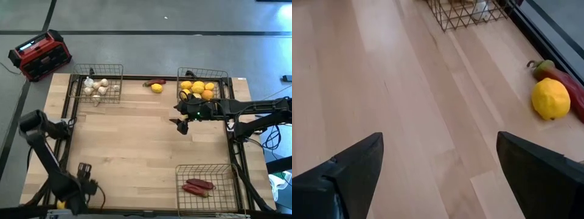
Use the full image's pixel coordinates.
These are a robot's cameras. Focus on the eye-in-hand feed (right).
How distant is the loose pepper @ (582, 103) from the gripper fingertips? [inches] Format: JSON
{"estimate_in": 12.9}
